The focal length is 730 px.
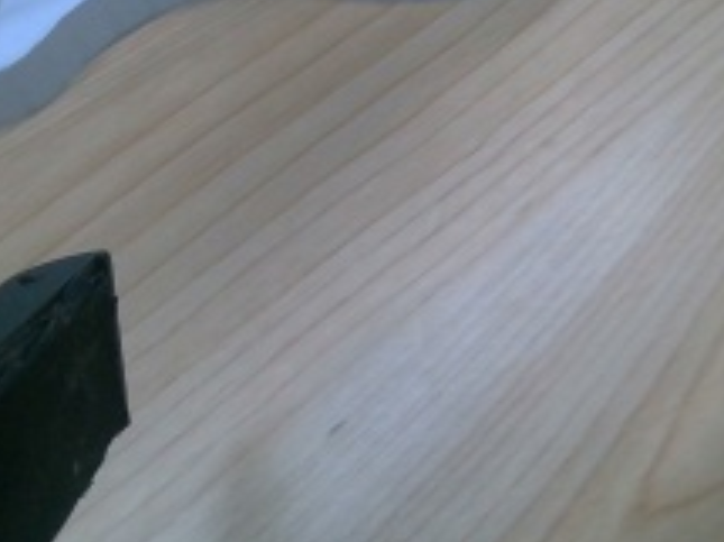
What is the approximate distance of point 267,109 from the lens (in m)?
0.17

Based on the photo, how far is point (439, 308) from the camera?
0.496ft

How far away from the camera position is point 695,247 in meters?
0.15

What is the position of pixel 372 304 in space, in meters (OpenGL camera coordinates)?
(0.002, -0.007, -0.152)

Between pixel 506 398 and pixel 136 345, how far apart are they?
75mm

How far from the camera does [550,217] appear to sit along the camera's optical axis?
158mm

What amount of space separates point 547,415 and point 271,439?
0.174 feet

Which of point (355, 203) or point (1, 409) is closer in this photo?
point (1, 409)

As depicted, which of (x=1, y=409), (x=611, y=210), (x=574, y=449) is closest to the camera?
(x=1, y=409)

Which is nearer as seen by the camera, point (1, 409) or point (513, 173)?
point (1, 409)

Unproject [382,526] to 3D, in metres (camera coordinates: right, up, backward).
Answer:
(0.004, -0.046, -0.134)

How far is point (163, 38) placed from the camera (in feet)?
0.60

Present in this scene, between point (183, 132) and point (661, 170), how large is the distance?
0.11 m

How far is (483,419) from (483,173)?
0.06 m

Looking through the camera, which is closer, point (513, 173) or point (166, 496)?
point (166, 496)

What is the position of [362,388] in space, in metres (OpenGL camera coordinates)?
(0.000, -0.023, -0.145)

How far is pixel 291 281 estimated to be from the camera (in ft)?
0.51

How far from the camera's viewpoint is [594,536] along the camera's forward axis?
0.13 m

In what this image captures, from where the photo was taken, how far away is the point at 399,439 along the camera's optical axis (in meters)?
0.14

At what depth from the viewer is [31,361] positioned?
74 millimetres

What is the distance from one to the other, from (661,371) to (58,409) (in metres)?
0.11

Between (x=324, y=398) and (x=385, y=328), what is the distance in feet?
0.06

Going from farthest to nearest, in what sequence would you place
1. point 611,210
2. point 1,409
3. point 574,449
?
point 611,210 > point 574,449 > point 1,409
